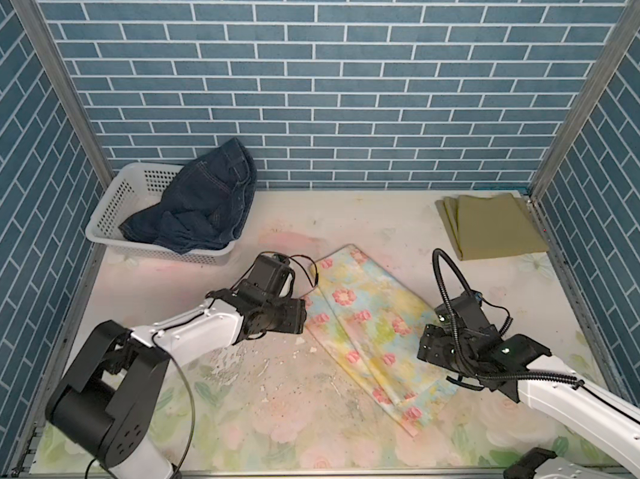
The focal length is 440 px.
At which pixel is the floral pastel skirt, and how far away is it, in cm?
(381, 326), 96.1 cm
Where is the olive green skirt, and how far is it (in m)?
(502, 225), 1.132 m
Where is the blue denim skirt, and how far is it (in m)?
(210, 200), 1.165 m
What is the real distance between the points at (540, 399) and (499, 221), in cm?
66.9
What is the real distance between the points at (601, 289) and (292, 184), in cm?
80.6
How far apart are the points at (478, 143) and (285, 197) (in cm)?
53.1
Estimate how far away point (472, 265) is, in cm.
109.2
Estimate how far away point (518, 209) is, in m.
1.17
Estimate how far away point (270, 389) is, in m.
0.89
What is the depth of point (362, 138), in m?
1.15
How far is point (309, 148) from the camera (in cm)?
117.2
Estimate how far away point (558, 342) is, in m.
0.96
